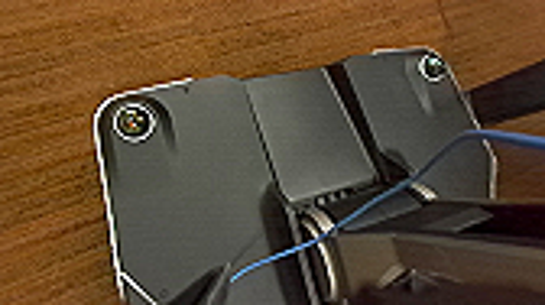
### Of pixel [150, 206] and pixel [348, 228], which one is farther from the camera?
A. pixel [150, 206]
B. pixel [348, 228]
A

### Of pixel [50, 157] and pixel [283, 277], which one is farther from the camera?
A. pixel [283, 277]
B. pixel [50, 157]
B

### Of pixel [199, 212] and pixel [170, 50], which one is farther from the camera?
A. pixel [170, 50]
B. pixel [199, 212]
A

### How far does the camera sit from pixel [47, 47]?
A. 137.6 cm
B. 64.2 cm
C. 94.0 cm
D. 201.5 cm
B

